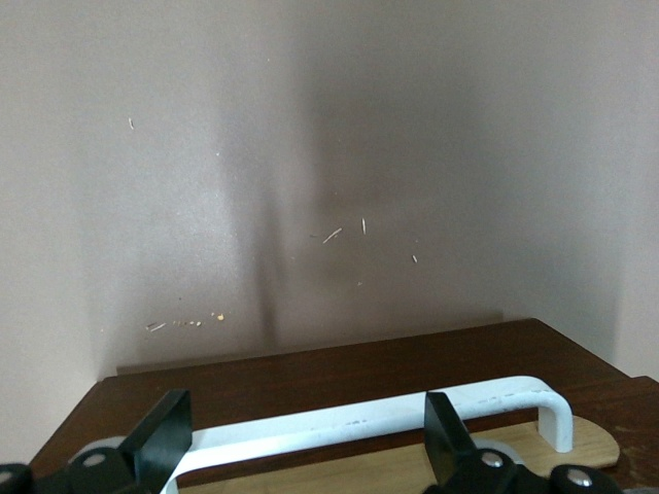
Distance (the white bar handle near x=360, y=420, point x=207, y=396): 12.3 centimetres.
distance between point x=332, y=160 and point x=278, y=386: 15.5 centimetres.
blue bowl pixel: Not in view.
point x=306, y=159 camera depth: 27.6 centimetres.
